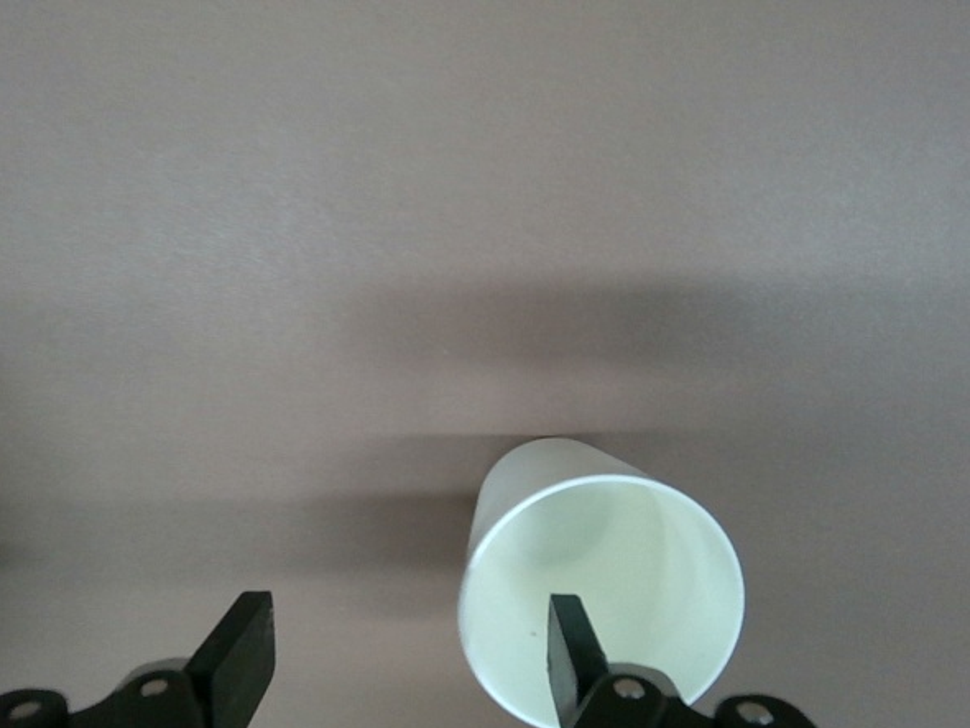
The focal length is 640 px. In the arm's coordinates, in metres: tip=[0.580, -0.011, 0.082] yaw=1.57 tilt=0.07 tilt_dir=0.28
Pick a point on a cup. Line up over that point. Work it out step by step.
Cup: pixel (569, 521)
Going straight down, the gripper lands at: (418, 527)
Offset right in the image: about 0.059 m
Offset up in the image: about 0.001 m
Image right, in the arm's axes = (cos(yaw), sin(yaw)) = (cos(1.57), sin(1.57)) = (0.001, 1.000)
Image up, in the arm's axes = (-sin(yaw), cos(yaw)) = (-1.000, 0.001)
Move = offset right * image right + offset up * image up = 0.059 * (0.001, 1.000) + 0.001 * (-1.000, 0.001) = (-0.001, 0.059) m
Target = tip + move = (0.580, -0.011) + (-0.001, 0.059) = (0.579, 0.048) m
Distance to move = sqrt((-0.001)^2 + 0.059^2) = 0.059 m
Lined up before moving (within 0.02 m)? 0.059 >= 0.02, so no
